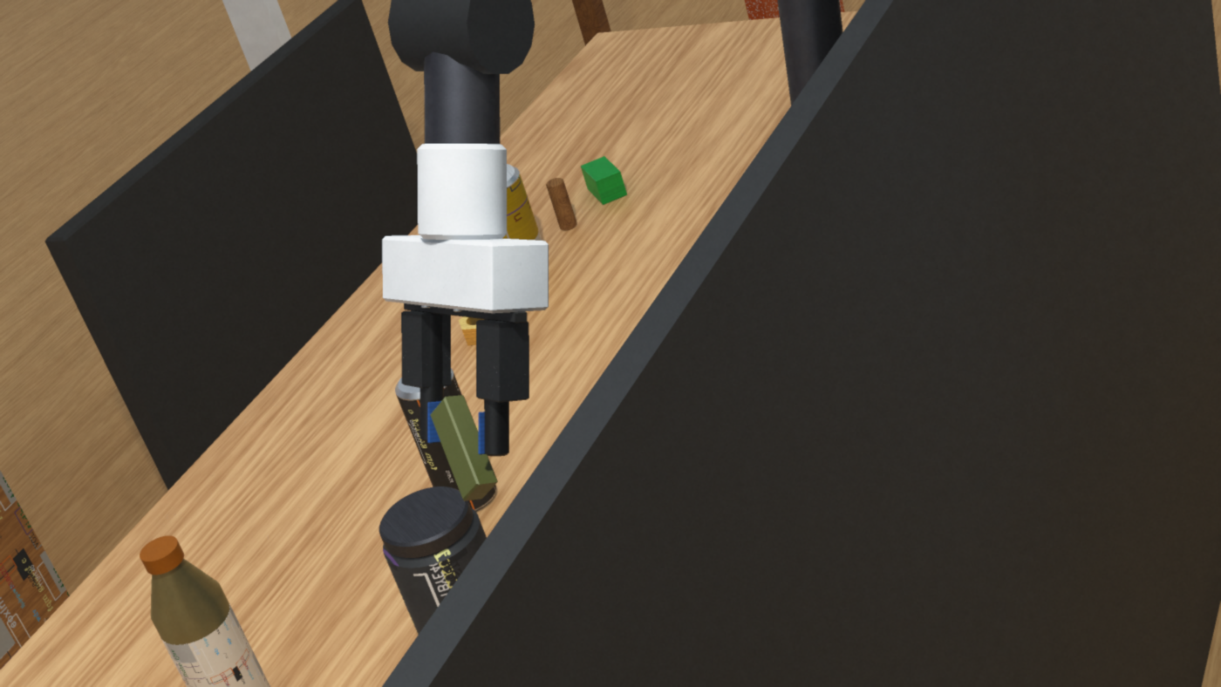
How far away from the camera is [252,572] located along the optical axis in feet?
5.14

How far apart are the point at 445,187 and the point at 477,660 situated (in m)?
0.38

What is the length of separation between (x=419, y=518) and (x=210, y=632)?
181 millimetres

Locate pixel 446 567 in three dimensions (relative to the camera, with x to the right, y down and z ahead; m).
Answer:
(-0.122, 0.168, 1.300)

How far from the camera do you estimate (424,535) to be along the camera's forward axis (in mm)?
1295

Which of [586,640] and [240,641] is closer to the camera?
[586,640]

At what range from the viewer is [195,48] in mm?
5302

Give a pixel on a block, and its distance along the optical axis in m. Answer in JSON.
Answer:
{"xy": [463, 448], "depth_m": 1.026}

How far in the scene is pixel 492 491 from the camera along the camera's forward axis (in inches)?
61.22

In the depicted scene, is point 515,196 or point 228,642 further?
point 515,196

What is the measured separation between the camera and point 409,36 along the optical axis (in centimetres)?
100.4

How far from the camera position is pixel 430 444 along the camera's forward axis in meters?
1.51

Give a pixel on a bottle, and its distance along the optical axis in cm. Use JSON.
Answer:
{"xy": [197, 622], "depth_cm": 131.1}

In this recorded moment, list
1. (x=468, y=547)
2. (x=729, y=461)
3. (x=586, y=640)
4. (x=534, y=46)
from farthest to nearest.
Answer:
1. (x=534, y=46)
2. (x=468, y=547)
3. (x=729, y=461)
4. (x=586, y=640)

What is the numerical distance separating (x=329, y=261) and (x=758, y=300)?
2234 millimetres

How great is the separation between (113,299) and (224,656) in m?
1.41

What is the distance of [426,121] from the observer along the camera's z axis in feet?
3.32

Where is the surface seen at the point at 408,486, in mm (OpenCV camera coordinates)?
(-187, 132, 1616)

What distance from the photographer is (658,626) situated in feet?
2.73
